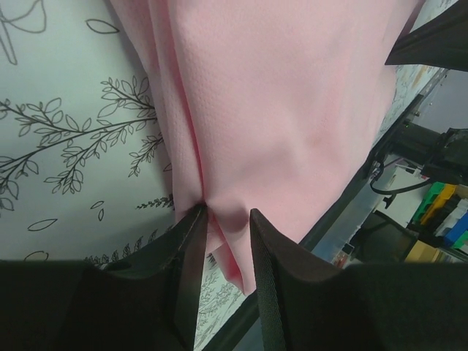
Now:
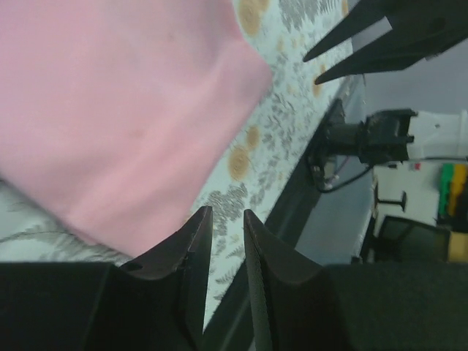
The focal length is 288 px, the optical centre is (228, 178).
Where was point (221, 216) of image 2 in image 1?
hidden
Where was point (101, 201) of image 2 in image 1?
[255, 184]
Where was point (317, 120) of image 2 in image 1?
[399, 114]
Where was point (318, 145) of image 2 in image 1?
[387, 142]
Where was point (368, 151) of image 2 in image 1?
[437, 166]
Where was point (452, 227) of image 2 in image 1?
[418, 234]
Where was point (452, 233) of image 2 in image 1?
[417, 240]
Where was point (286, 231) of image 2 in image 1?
[327, 219]
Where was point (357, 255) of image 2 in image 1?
[348, 243]
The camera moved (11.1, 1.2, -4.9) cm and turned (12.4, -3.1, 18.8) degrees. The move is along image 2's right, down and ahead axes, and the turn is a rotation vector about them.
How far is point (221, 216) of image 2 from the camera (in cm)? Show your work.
Match in image 1: hidden, so can't triangulate
Depth by eye ≈ 32.7 cm
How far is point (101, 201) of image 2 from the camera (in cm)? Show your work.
Match in image 1: (255, 184)
Lens distortion: small
With the camera's turn undone = (255, 184) rotated by (-12.4, 3.1, -18.8) degrees = (282, 235)
Shift in x = 282 − 101 = 181 px
Pixels from centre = 282 − 228 = 54 px
Depth = (focal length × move right − pixels from centre × move ahead) ÷ shift = (288 × 11.1 − 54 × (-4.9)) ÷ 181 = (3196.8 − (-264.6)) ÷ 181 = 3461.4 ÷ 181 = 19.1 cm
